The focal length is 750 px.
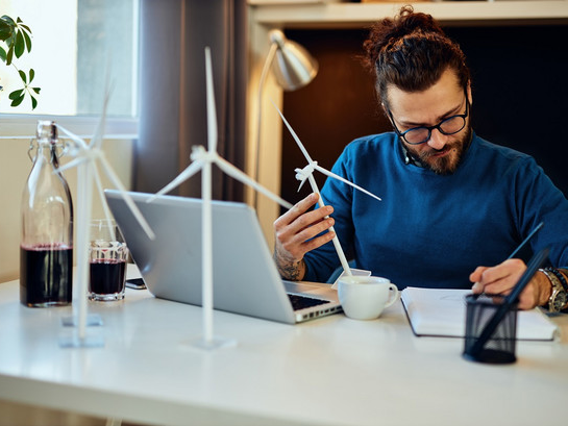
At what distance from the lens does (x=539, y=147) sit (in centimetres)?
286

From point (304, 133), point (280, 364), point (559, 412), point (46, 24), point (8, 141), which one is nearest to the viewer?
point (559, 412)

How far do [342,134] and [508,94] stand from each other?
2.23 ft

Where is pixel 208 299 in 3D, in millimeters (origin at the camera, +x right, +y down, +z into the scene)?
(-109, 125, 1093)

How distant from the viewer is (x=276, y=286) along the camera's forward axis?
1194 millimetres

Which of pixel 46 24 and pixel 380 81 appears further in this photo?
pixel 46 24

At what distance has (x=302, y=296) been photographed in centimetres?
141

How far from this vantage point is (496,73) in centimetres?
288

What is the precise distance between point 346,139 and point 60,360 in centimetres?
222

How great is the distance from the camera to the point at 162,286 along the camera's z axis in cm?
141

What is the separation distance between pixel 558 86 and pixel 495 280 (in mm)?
1803

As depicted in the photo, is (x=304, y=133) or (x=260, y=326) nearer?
(x=260, y=326)

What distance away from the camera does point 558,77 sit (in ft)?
9.26

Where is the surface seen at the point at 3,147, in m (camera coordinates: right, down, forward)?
(-0.62, -0.15, 1.69)

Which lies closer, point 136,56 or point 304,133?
point 136,56

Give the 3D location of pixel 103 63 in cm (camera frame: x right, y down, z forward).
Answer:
(-59, -49, 247)

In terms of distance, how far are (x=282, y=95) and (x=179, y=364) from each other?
2305 mm

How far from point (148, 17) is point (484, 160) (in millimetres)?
1260

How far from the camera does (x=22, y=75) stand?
1693 millimetres

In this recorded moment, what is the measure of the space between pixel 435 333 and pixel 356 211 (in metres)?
0.77

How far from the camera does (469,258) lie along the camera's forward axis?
1802 mm

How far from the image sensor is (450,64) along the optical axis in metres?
1.71

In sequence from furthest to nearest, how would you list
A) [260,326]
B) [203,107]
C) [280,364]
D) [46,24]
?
[203,107] > [46,24] > [260,326] > [280,364]
